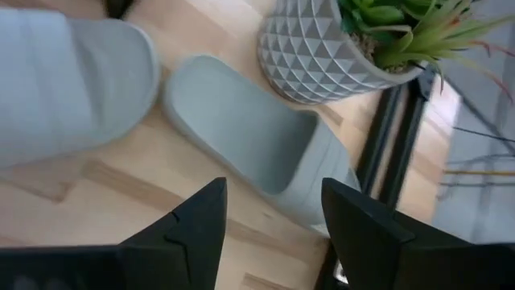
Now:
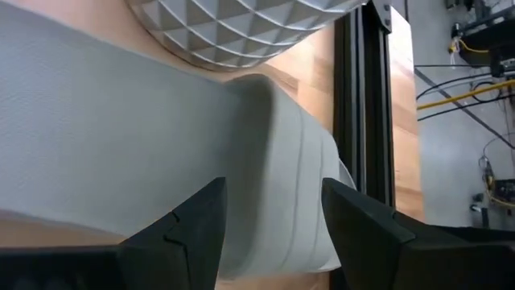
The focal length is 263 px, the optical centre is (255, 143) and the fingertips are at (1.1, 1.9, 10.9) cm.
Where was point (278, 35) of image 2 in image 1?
[335, 88]
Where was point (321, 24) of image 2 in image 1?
[361, 90]
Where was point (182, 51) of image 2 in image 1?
[279, 89]
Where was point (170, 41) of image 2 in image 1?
[274, 83]
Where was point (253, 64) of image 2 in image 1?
[315, 104]
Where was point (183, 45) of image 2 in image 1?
[280, 87]
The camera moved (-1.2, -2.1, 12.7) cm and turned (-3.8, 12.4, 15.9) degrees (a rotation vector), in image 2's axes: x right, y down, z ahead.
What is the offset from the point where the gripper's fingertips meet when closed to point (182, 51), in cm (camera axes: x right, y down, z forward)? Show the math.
In image 1: (279, 89)
Lens distortion: small
Without the rotation = (279, 89) rotated by (3.8, -12.4, -15.9) degrees = (204, 73)
Parallax in x = 204 - 182 = 22 px
Pixels from centre = 204 - 255 = -51 px
Depth = (focal length * move right - pixels from centre * move ahead) / parallax = (263 * (-1.2) - (-51) * 12.7) / 22 = (-315.6 - (-647.7)) / 22 = 332.1 / 22 = 15.1 cm
Right of the camera = (x - centre x) * depth / focal length = (182 - 255) * 15.1 / 263 = -4.2 cm
Down from the camera = (y - centre y) * depth / focal length = (51 - 143) * 15.1 / 263 = -5.3 cm
Offset = (right, down, depth) - fingertips = (-4.2, -5.3, 15.1) - (1.1, 1.9, 10.9) = (-5.3, -7.2, 4.2) cm
Is that point where the fingertips would close? no
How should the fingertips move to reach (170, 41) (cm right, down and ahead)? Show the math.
In image 1: (274, 83)
Lens distortion: small
Without the rotation = (274, 83) rotated by (3.8, -12.4, -15.9) degrees = (197, 68)
Parallax in x = 197 - 170 = 27 px
Pixels from centre = 197 - 255 = -58 px
Depth = (focal length * move right - pixels from centre * move ahead) / parallax = (263 * (-1.2) - (-58) * 12.7) / 27 = (-315.6 - (-736.6)) / 27 = 421 / 27 = 15.6 cm
Right of the camera = (x - centre x) * depth / focal length = (170 - 255) * 15.6 / 263 = -5.0 cm
Down from the camera = (y - centre y) * depth / focal length = (41 - 143) * 15.6 / 263 = -6.1 cm
Offset = (right, down, depth) - fingertips = (-5.0, -6.1, 15.6) - (1.1, 1.9, 10.9) = (-6.1, -8.0, 4.7) cm
Is that point where the fingertips would close? no
